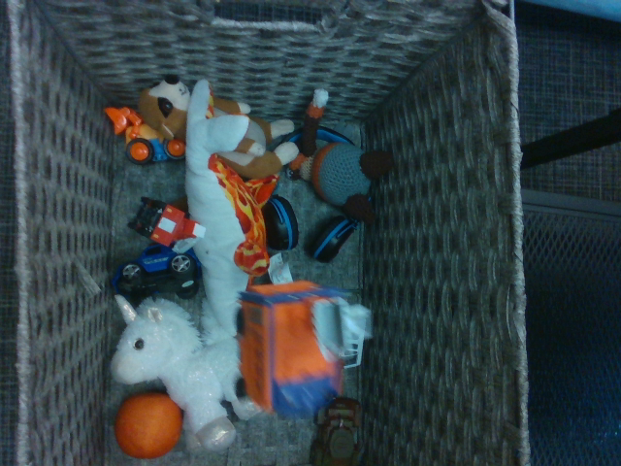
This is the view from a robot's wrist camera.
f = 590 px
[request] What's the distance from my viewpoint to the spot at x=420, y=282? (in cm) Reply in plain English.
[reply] The estimated depth of the spot at x=420, y=282 from the camera is 62.8 cm.
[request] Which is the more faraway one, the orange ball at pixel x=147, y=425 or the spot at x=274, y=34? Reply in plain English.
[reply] Of the orange ball at pixel x=147, y=425 and the spot at x=274, y=34, the camera is farther from the orange ball at pixel x=147, y=425.
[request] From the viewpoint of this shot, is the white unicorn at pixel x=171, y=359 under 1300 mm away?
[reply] yes
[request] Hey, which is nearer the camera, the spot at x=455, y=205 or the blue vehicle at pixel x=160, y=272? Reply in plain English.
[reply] Depth-wise, of the spot at x=455, y=205 and the blue vehicle at pixel x=160, y=272, the nearer is the spot at x=455, y=205.
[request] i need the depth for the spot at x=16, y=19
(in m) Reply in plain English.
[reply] The spot at x=16, y=19 has a depth from the camera of 0.415 m.
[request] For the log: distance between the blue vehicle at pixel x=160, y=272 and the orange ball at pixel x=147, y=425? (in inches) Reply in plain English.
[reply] The straight-line distance between the blue vehicle at pixel x=160, y=272 and the orange ball at pixel x=147, y=425 is 6.9 in.
